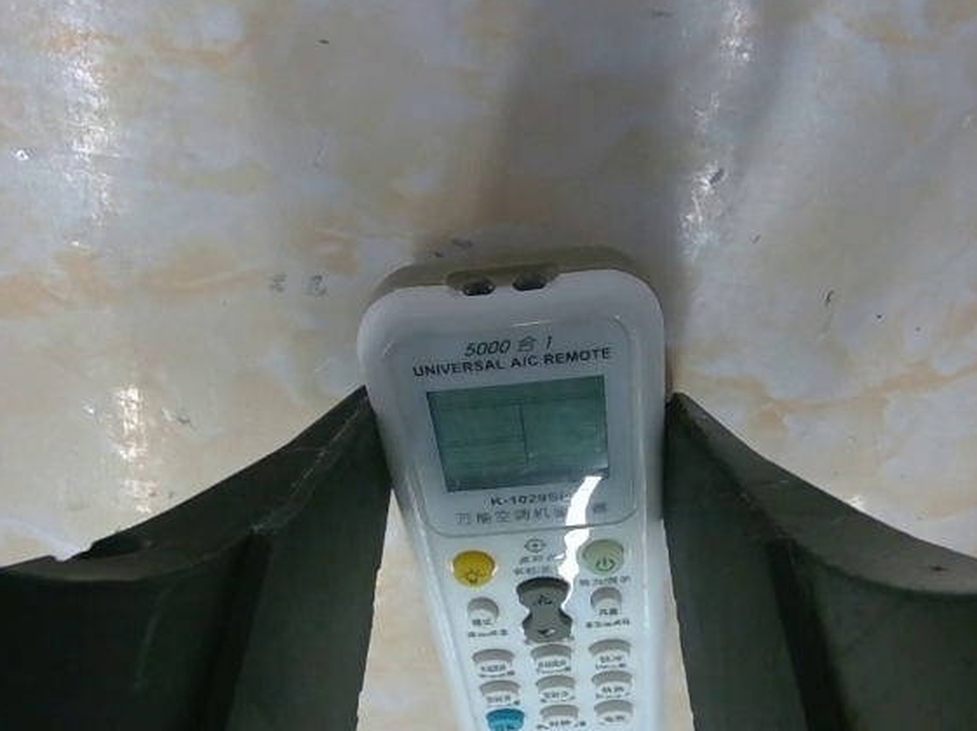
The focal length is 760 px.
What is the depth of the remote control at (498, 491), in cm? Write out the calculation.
Physical span ≈ 4.7 cm
Edges: (393, 492), (658, 490)
Span in the image = √((658 − 393)² + (492 − 490)²) = 265 px
Distance from the camera = focal length × physical span ÷ span in the image = 760 × 4.7 ÷ 265 = 13.5 cm
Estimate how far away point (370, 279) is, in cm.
13.7
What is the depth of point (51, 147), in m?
0.123
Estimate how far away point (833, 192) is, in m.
0.129
